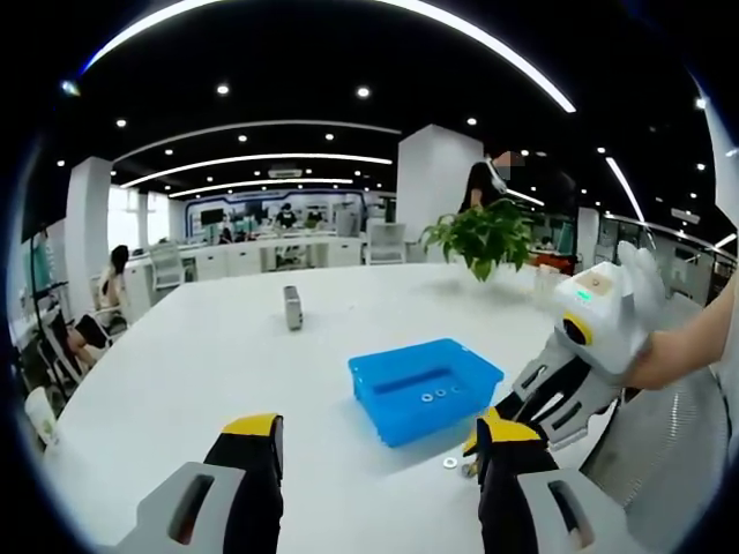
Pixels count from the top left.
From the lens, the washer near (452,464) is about 20.2 centimeters away.
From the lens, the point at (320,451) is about 21.5 centimeters away.
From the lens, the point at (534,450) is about 7.4 centimeters away.
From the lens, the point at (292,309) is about 47.6 centimeters away.
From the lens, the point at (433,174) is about 282.0 centimeters away.
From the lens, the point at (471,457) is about 20.8 centimeters away.
